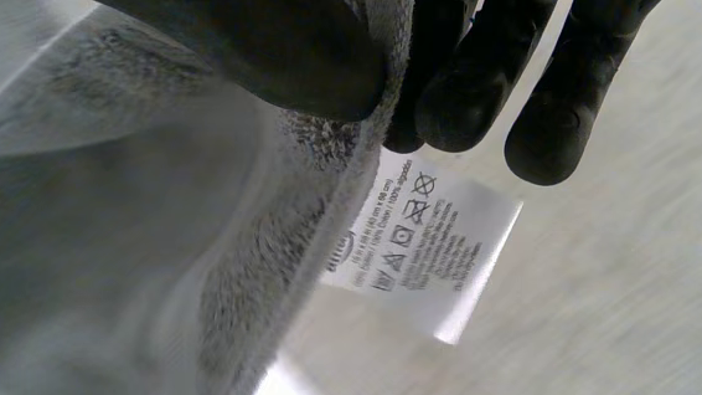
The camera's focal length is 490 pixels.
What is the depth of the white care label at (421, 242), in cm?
62.2
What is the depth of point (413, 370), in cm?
61.7
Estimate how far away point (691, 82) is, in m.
0.56
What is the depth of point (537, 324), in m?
0.59
